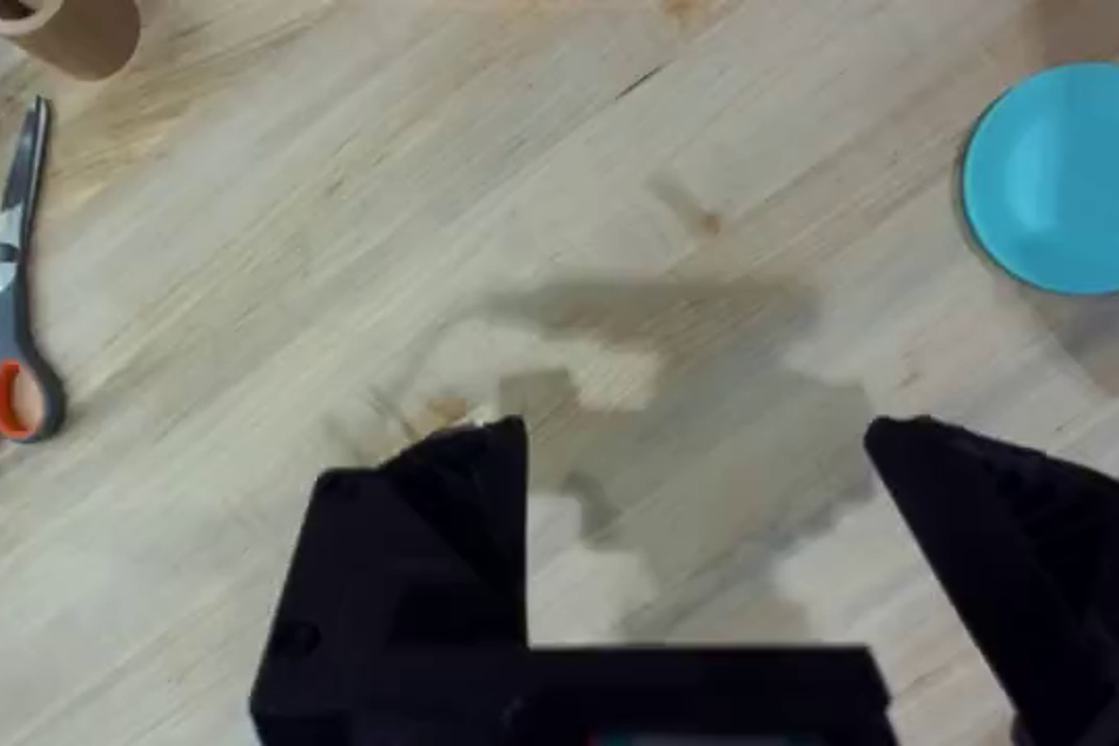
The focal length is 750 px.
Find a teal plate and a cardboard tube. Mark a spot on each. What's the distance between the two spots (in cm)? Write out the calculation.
Teal plate: pixel (1078, 185), depth: about 37.8 cm
Cardboard tube: pixel (73, 32), depth: about 39.4 cm
Difference across the image: about 52.0 cm
Depth difference = 39.4 - 37.8 = 1.6 cm
Distance = sqrt(difference across the image^2 + depth difference^2) = sqrt(52.0^2 + 1.6^2) = 52.0 cm
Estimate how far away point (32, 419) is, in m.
0.430
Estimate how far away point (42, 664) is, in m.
0.436
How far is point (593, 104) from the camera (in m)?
0.406
